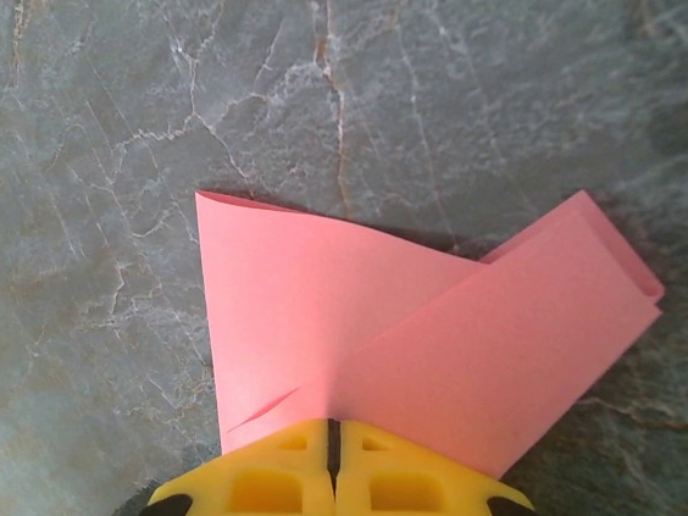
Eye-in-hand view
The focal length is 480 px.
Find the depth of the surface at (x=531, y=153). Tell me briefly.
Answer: The depth of the surface at (x=531, y=153) is 2.2 in.
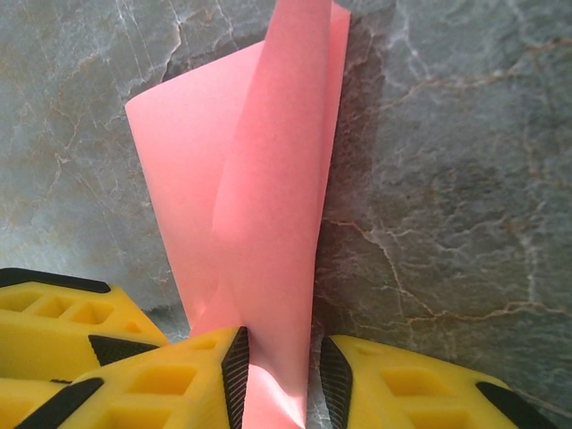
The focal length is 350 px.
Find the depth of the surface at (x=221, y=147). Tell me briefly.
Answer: The depth of the surface at (x=221, y=147) is 3.5 in.
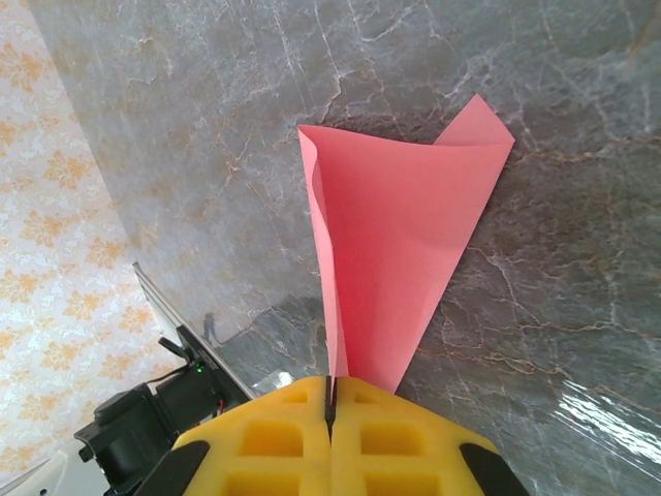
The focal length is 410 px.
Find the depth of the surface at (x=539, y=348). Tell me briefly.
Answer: The depth of the surface at (x=539, y=348) is 4.2 in.
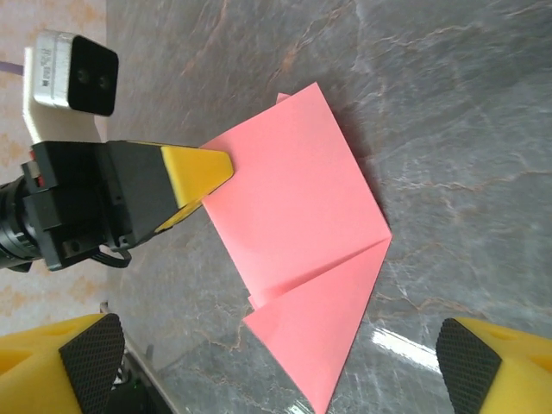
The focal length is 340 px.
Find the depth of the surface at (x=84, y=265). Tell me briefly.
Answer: The depth of the surface at (x=84, y=265) is 27.7 in.
